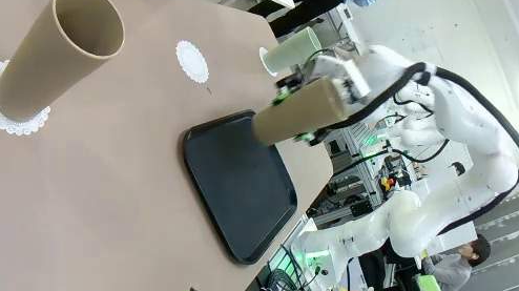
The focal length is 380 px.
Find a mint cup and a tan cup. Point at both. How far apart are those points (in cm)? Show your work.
Mint cup: pixel (295, 52), depth ≈ 103.8 cm
Tan cup: pixel (85, 21), depth ≈ 33.6 cm
Offset across the image ≈ 30.7 cm
Depth offset = 103.8 - 33.6 = 70.2 cm
Straight-line distance = √(offset across the image² + depth offset²) = √(30.7² + 70.2²) = 76.6 cm
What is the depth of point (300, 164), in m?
1.049
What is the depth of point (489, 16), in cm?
410.2
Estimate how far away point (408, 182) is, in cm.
295.1
